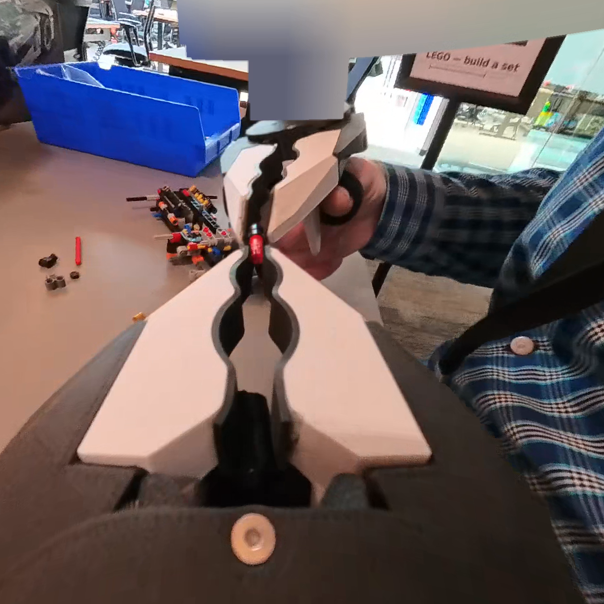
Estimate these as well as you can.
Which is farther away in this picture, the spot at pixel (550,145) or the spot at pixel (518,225)?
The spot at pixel (550,145)
The spot at pixel (297,142) or the spot at pixel (396,125): which one is farther away from the camera?
The spot at pixel (396,125)
what depth is the spot at pixel (58,227) at
Roughly 35.2 centimeters
Is the spot at pixel (140,78) further back in the scene than the spot at pixel (542,291)? Return a boolean.
True
